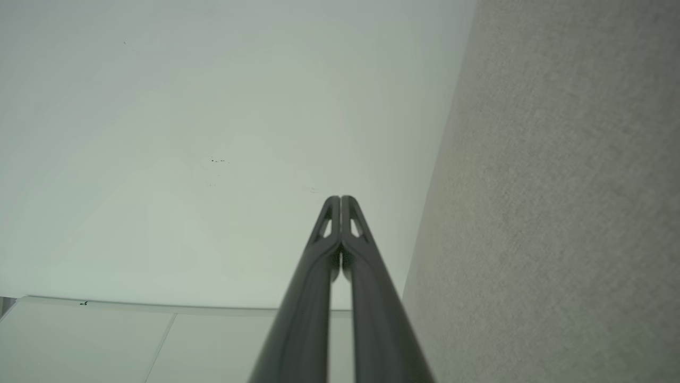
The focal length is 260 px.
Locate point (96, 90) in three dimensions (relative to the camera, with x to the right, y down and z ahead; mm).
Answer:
(-466, -190, 474)

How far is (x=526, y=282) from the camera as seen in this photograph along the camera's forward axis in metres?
0.181

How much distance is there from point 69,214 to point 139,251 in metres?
0.183

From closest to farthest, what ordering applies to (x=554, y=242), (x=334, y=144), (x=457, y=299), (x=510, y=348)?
(x=554, y=242), (x=510, y=348), (x=457, y=299), (x=334, y=144)

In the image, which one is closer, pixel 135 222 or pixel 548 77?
pixel 548 77

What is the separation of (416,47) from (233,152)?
403mm

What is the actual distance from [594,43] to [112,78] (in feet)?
2.182

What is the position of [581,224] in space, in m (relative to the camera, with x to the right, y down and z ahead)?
(0.137, 0.020, 0.140)

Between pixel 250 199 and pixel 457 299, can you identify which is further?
pixel 250 199

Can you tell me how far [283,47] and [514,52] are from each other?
0.368 metres

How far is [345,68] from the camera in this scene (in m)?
0.458

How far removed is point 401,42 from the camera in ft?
1.454

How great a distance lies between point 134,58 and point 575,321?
2.197 feet

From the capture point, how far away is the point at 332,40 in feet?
1.436

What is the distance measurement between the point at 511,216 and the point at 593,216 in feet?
0.210

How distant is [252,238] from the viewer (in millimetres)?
661

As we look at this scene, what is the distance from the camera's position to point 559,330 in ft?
0.501

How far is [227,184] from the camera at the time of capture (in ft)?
1.886

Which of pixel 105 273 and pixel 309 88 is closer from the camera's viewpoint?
pixel 309 88

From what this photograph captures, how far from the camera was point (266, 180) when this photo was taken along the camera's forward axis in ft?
1.883

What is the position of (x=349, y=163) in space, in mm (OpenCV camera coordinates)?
(22, -54, 547)

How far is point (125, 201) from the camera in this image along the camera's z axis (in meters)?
0.591

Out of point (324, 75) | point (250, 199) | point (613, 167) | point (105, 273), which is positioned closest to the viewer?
point (613, 167)
